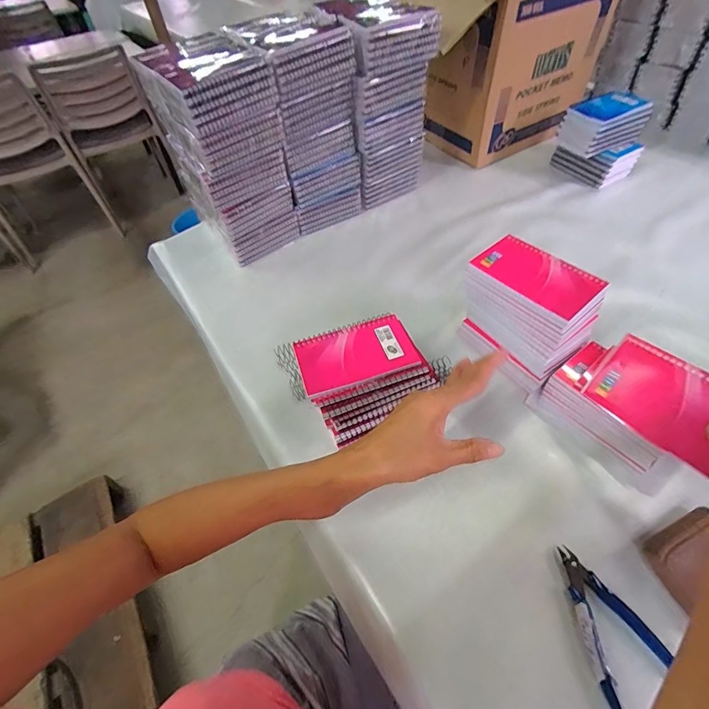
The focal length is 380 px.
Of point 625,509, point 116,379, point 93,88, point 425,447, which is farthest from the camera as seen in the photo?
point 93,88

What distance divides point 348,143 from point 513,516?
25.21 inches

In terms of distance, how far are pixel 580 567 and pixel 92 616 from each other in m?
0.43

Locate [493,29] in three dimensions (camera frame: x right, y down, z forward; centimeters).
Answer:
(23.8, -55.9, 65.1)

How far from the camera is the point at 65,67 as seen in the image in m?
1.90

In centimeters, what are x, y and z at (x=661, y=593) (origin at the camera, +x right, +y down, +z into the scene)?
(28.4, 22.1, 35.1)

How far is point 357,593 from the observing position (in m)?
0.38

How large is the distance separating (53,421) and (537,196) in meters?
1.95

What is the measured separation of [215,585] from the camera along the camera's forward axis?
1.19 metres

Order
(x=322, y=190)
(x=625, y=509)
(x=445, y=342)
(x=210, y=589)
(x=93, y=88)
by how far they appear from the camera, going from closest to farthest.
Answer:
(x=625, y=509)
(x=445, y=342)
(x=322, y=190)
(x=210, y=589)
(x=93, y=88)

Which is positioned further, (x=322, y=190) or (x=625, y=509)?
(x=322, y=190)

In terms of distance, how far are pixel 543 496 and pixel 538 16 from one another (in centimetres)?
80.2

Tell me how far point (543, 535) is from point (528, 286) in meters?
0.27

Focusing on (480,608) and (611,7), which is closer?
(480,608)

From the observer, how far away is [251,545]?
4.101ft

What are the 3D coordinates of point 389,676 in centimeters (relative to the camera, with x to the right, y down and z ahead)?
(3.1, 28.0, 32.9)

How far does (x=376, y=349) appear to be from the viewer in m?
0.44

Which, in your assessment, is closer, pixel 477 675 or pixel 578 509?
pixel 477 675

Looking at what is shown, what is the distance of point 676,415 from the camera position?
357 mm

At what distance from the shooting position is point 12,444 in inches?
62.63

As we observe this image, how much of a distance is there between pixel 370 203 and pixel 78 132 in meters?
2.36

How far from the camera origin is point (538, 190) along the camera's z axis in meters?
0.78

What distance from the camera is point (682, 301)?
576mm
